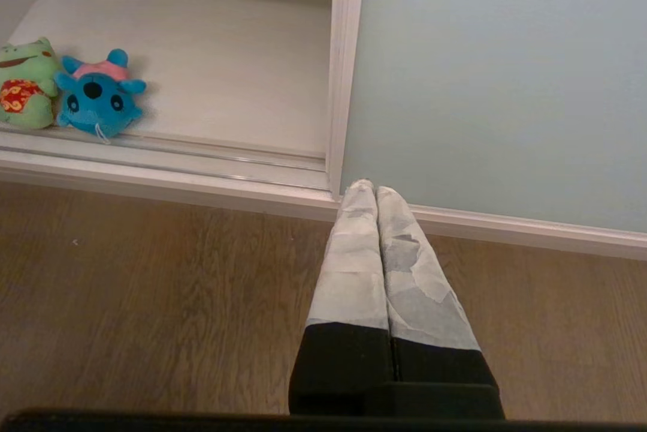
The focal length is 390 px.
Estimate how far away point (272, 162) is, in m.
0.770
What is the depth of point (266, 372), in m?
0.662
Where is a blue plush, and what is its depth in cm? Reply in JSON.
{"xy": [99, 110], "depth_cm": 68.7}
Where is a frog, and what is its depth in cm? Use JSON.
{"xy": [24, 66], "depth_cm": 71.1}
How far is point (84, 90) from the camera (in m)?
0.683
